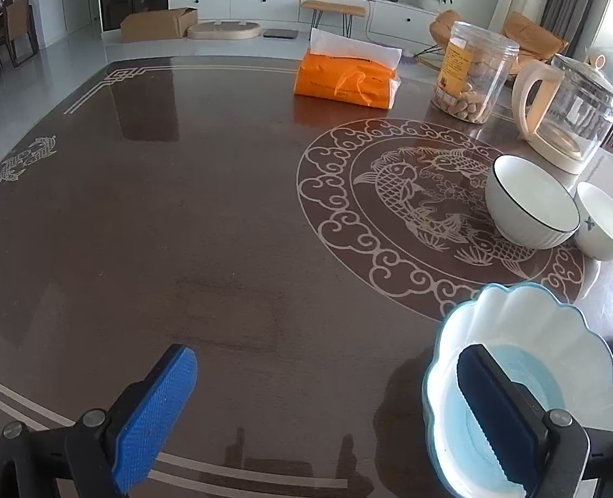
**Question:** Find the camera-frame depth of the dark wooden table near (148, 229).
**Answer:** 274 millimetres

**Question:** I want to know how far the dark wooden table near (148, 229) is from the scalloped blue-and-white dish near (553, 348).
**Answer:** 359 millimetres

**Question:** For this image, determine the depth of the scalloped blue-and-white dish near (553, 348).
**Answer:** 204 millimetres

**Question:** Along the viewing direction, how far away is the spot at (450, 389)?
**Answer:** 195 millimetres

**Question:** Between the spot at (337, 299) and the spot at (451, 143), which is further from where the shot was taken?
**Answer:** the spot at (451, 143)

